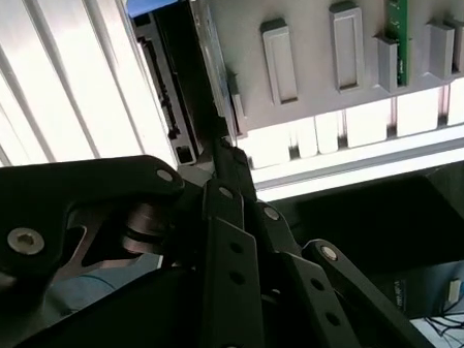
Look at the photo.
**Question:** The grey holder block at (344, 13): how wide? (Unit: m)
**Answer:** Around 0.020 m.

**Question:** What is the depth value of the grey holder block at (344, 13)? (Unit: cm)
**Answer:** Around 26.5 cm.

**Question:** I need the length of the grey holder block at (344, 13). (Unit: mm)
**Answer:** Around 58 mm.

